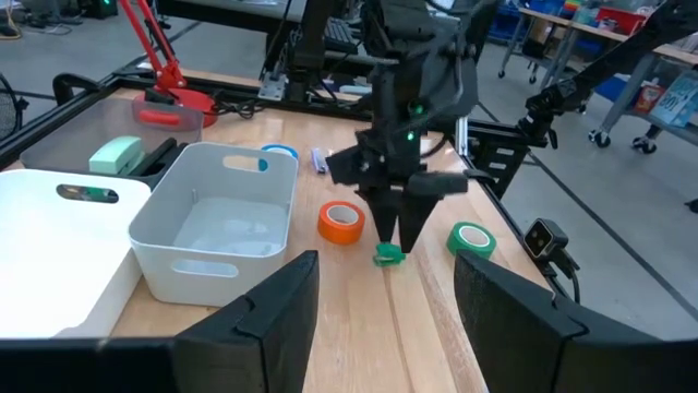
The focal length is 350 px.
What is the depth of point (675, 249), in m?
2.202
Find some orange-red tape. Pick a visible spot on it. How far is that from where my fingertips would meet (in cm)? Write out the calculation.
Where the fingertips would meet: at (384, 261), depth ≈ 11.0 cm
Orange-red tape: at (340, 222), depth ≈ 47.8 cm
Ahead = object depth - fingertip depth = 47.8 - 11.0 = 36.8 cm
Right of the fingertips ≈ -2.5 cm
Down from the fingertips ≈ 1.1 cm
Straight-line distance = √(ahead² + right² + down²) = √(36.8² + (-2.5)² + 1.1²) = 36.9 cm
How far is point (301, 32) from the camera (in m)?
0.677
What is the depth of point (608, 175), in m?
2.980
